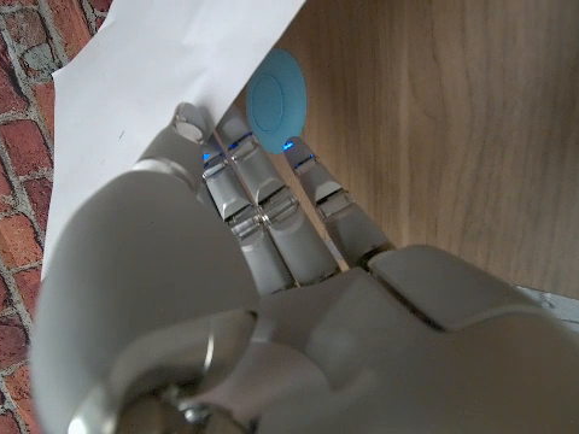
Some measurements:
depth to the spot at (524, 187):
0.18 metres.
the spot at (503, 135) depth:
0.18 metres.
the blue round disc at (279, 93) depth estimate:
0.29 metres.
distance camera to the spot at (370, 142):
0.23 metres.
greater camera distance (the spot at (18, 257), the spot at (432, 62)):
The spot at (18, 257).
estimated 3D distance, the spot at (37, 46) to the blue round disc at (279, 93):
0.47 metres.
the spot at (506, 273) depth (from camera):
0.20 metres.
